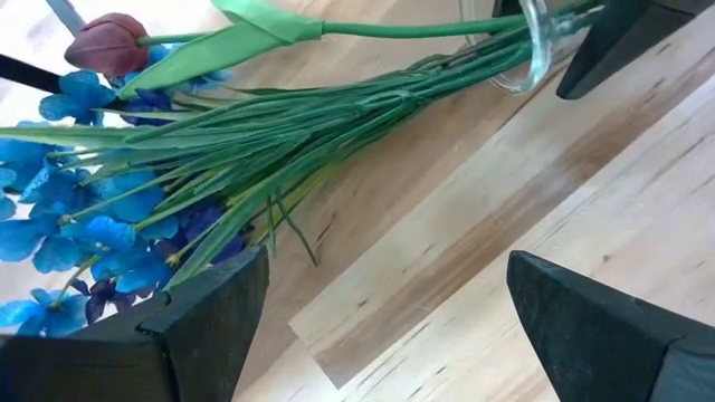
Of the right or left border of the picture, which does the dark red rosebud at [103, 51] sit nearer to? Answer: left
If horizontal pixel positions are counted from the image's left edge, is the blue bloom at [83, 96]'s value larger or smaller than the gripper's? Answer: smaller
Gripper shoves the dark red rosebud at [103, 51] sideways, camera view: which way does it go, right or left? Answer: left
